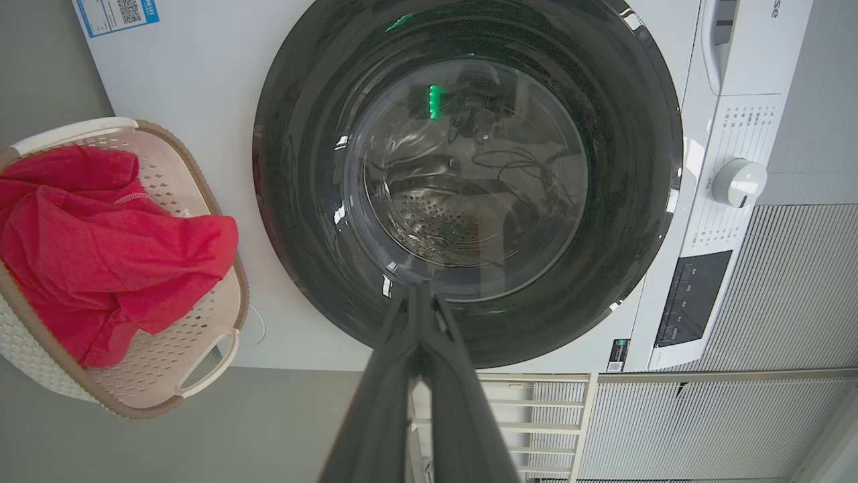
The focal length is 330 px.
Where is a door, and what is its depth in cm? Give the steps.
Pixel: (637, 221)
Edge pixels: (255, 184), (671, 184)
Apparent size = 671 - 255 = 416 px
Real size ≈ 44.0 cm
Depth = focal length × real size / apparent size = 330 × 44.0 / 416 = 34.9 cm
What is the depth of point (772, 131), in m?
0.335
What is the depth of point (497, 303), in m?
0.428
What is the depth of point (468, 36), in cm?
31.8
